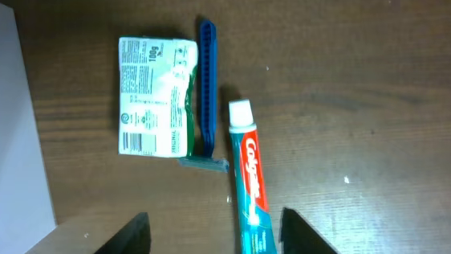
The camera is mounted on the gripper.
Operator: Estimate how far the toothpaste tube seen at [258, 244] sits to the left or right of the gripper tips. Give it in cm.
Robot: I'd say 4.4 centimeters right.
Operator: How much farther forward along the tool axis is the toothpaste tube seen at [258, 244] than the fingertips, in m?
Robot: Still 0.086 meters.
